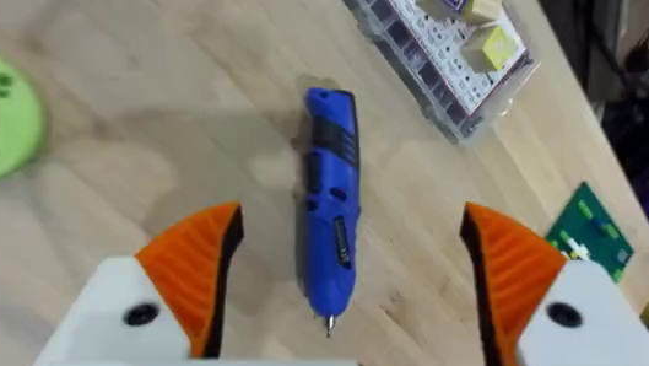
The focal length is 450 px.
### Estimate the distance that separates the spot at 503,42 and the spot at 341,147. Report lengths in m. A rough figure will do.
0.18 m

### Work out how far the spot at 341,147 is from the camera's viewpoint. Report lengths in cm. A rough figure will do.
39 cm

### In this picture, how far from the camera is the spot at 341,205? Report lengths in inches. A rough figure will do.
15 in

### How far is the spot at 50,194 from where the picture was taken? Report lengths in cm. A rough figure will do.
34 cm

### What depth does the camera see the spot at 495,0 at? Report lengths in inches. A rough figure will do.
15 in

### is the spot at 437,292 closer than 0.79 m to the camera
yes

